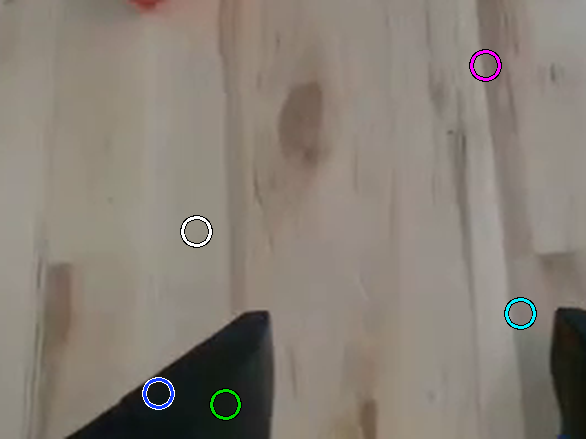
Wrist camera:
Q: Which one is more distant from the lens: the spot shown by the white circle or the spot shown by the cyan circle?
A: the spot shown by the white circle
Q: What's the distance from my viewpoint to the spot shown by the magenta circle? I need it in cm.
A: ~22.8 cm
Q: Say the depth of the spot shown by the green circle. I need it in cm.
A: ~7.8 cm
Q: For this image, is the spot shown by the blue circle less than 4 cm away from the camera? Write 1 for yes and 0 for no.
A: 0
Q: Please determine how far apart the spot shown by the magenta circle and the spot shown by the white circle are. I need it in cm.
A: ~11.5 cm
